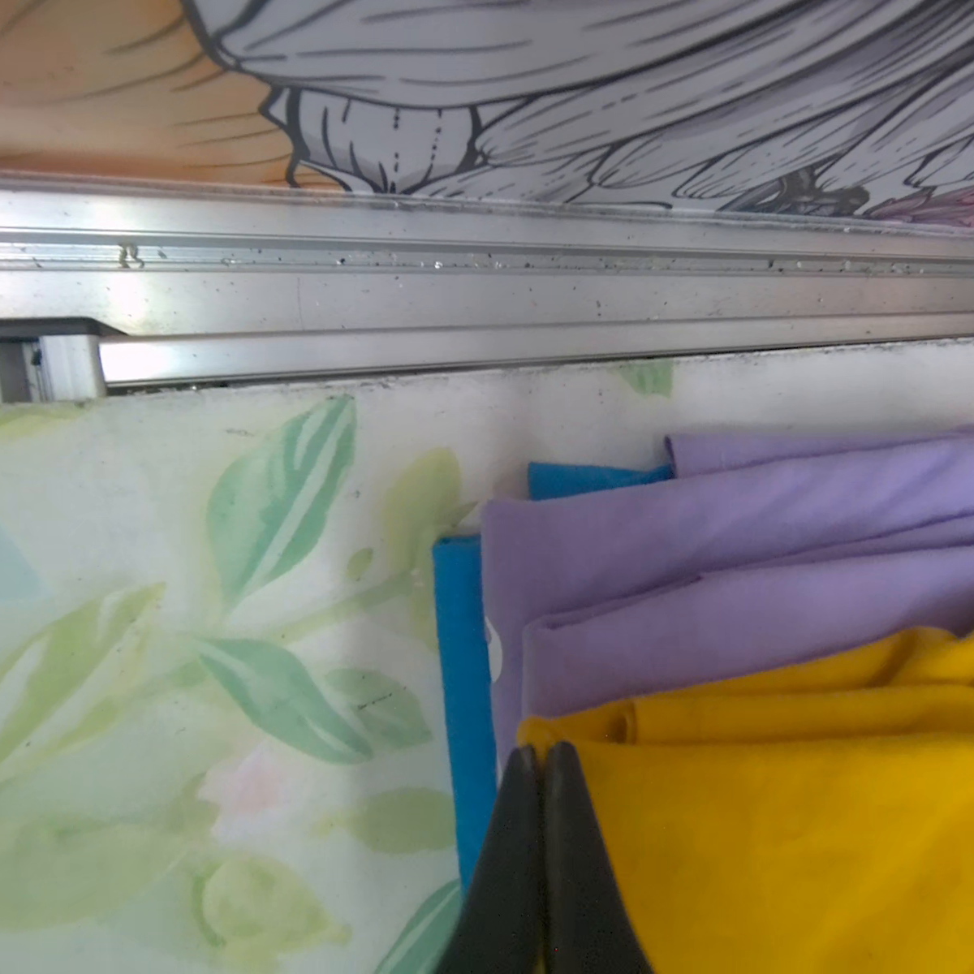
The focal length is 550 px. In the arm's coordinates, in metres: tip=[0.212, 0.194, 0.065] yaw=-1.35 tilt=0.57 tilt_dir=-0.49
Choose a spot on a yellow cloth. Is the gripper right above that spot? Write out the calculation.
Yellow cloth: pixel (864, 813)
Going straight down, the gripper lands at: (471, 685)
Gap right in the image ≈ 0.071 m
Gap up in the image ≈ -0.019 m
Image right, in the arm's axes = (cos(yaw), sin(yaw)) = (cos(-1.35), sin(-1.35)) = (0.219, -0.976)
Image up, in the arm's axes = (-sin(yaw), cos(yaw)) = (0.976, 0.219)
Move = gap right × image right + gap up × image up = 0.071 × (0.219, -0.976) + (-0.019) × (0.976, 0.219) = (-0.003, -0.073) m
New position = tip + move = (0.212, 0.194) + (-0.003, -0.073) = (0.209, 0.121) m
Distance to move = √((-0.003)² + (-0.073)²) = 0.073 m
Lined up (within 0.02 m)? 0.073 ≥ 0.02, so no
